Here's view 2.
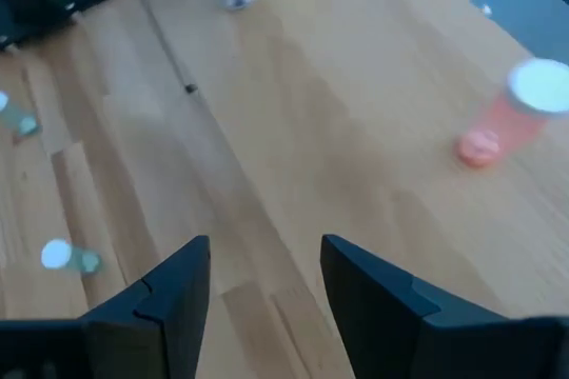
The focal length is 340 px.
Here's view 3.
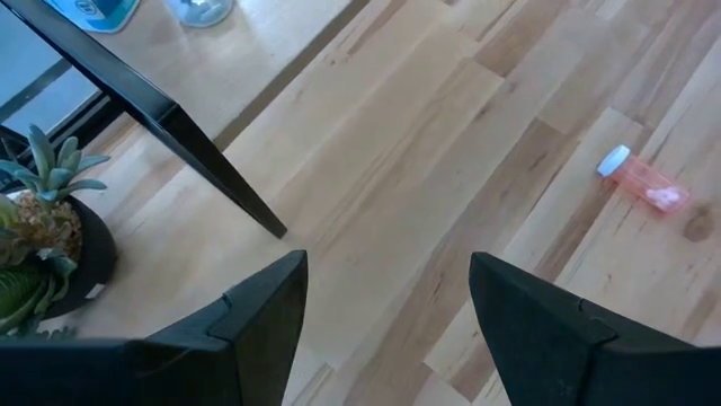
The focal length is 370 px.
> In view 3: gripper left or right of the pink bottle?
left
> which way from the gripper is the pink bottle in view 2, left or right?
right
